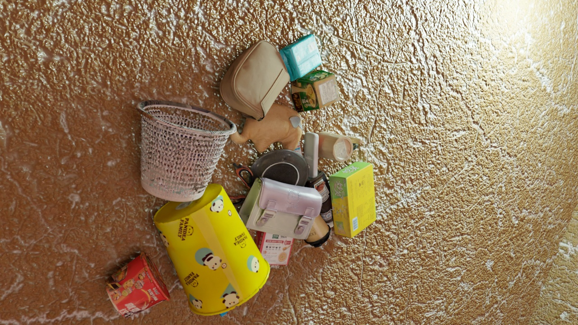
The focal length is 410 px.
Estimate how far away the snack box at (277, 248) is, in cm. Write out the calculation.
Edges: (255, 241), (291, 249)
Physical span parallel to the image plane ≈ 11.1 cm
Span in the image = √((291 - 255)² + (249 - 241)²) = 37 px
Depth = focal length × physical span / span in the image = 410 × 11.1 / 37 = 123.0 cm
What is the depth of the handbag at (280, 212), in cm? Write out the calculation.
Edges: (244, 200), (319, 216)
Physical span parallel to the image plane ≈ 21.5 cm
Span in the image = √((319 - 244)² + (216 - 200)²) = 77 px
Depth = focal length × physical span / span in the image = 410 × 21.5 / 77 = 114.5 cm
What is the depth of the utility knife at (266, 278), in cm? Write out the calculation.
Edges: (221, 317), (270, 270)
Physical span parallel to the image plane ≈ 20.2 cm
Span in the image = √((270 - 221)² + (317 - 270)²) = 68 px
Depth = focal length × physical span / span in the image = 410 × 20.2 / 68 = 121.8 cm
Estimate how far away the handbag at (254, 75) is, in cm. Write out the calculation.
Edges: (274, 45), (232, 108)
Physical span parallel to the image plane ≈ 19.7 cm
Span in the image = √((274 - 232)² + (108 - 45)²) = 76 px
Depth = focal length × physical span / span in the image = 410 × 19.7 / 76 = 106.3 cm
